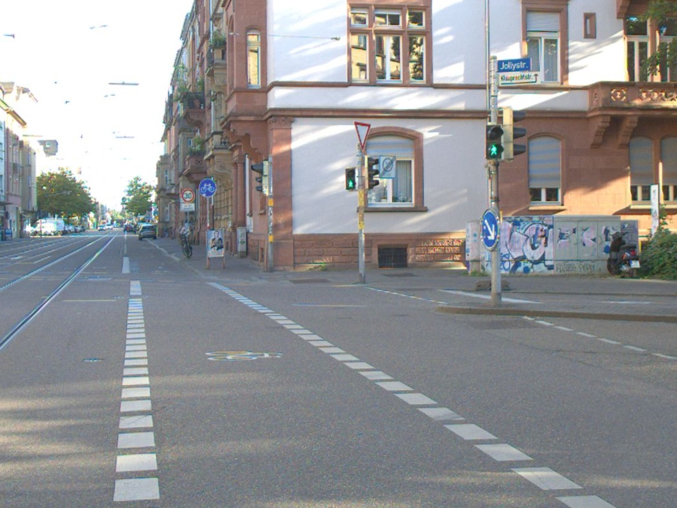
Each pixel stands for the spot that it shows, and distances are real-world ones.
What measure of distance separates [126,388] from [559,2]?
2773 cm

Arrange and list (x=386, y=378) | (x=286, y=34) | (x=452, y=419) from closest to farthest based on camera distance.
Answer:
(x=452, y=419) → (x=386, y=378) → (x=286, y=34)

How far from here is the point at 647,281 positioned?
1046 inches

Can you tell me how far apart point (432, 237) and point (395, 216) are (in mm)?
1361

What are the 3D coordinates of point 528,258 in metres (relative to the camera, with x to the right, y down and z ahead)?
(5.39, 0.11, 29.33)

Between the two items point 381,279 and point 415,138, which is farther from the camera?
point 415,138

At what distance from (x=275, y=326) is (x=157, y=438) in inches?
312

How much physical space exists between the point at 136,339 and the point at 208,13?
52.0 m

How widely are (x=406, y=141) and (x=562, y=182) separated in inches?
214

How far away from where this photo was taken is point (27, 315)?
58.5ft

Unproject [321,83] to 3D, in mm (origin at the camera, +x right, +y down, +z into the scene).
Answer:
(-523, -5137, 32446)

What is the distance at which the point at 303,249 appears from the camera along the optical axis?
32.5m

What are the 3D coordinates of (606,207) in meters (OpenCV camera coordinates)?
(8.91, -1.48, 34.36)

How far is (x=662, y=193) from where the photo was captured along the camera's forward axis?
114 ft

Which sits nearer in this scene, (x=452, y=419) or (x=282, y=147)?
(x=452, y=419)

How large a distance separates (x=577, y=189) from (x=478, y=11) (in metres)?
6.48

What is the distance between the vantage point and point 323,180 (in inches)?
1284

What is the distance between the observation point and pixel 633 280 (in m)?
26.7

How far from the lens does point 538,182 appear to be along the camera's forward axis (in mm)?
34109

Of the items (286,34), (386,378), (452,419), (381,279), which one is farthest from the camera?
(286,34)

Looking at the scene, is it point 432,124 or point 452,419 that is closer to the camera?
point 452,419

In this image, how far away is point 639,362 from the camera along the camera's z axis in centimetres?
1144

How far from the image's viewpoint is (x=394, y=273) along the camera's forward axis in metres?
30.6
